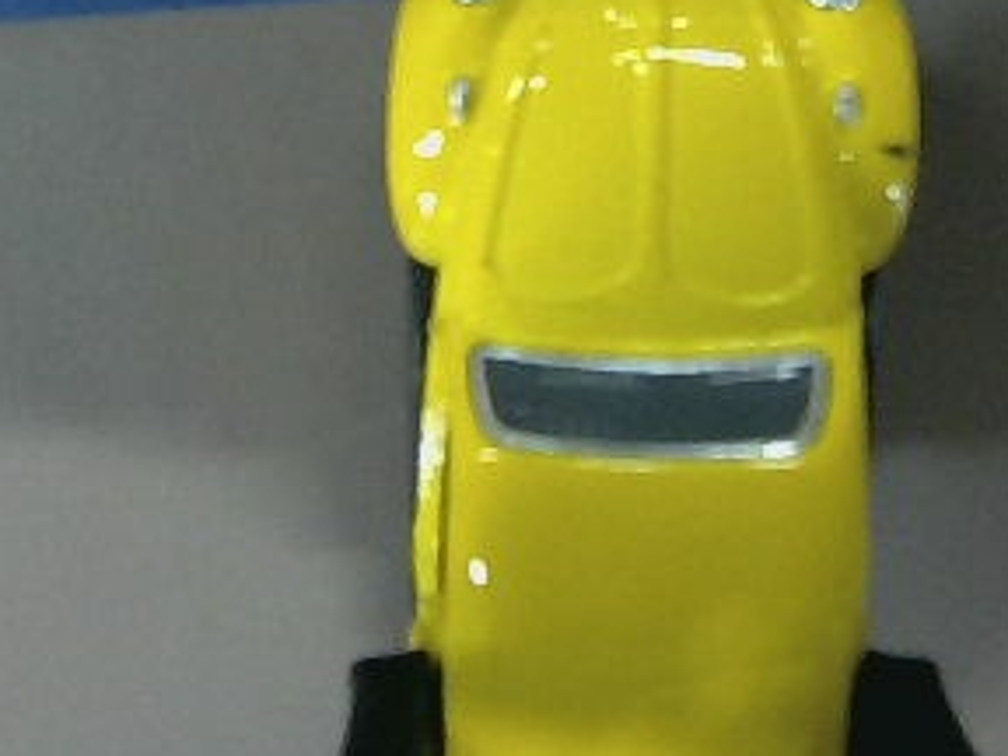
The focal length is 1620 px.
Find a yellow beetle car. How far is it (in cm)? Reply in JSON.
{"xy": [645, 327], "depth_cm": 13.5}
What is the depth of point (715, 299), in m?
0.135
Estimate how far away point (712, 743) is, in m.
0.138
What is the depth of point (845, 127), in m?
0.140
